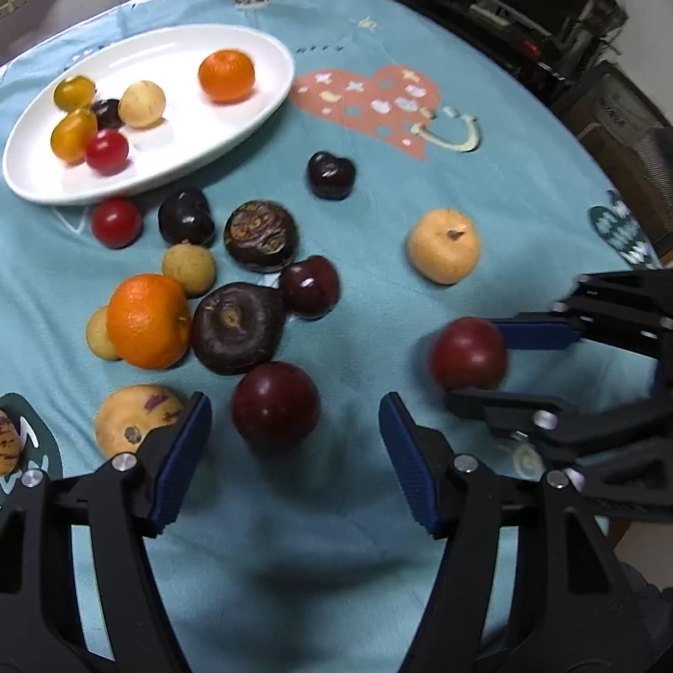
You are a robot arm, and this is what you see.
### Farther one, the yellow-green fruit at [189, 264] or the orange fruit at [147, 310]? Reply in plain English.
Comparing the orange fruit at [147, 310] and the yellow-green fruit at [189, 264], the more distant object is the yellow-green fruit.

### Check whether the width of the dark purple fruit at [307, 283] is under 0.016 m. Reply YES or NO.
NO

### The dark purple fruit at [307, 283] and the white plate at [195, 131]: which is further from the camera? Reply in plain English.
Of the dark purple fruit at [307, 283] and the white plate at [195, 131], the one sitting further away is the white plate.

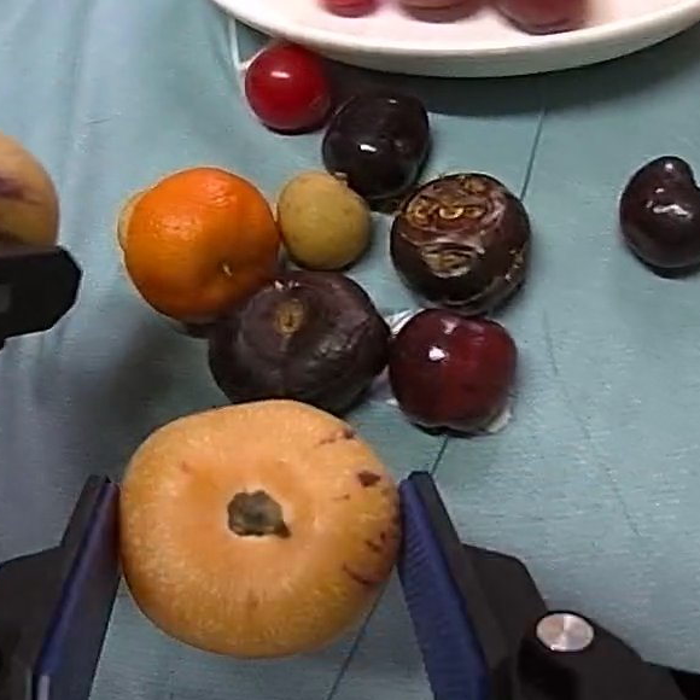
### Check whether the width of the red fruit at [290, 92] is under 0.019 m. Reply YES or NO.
NO

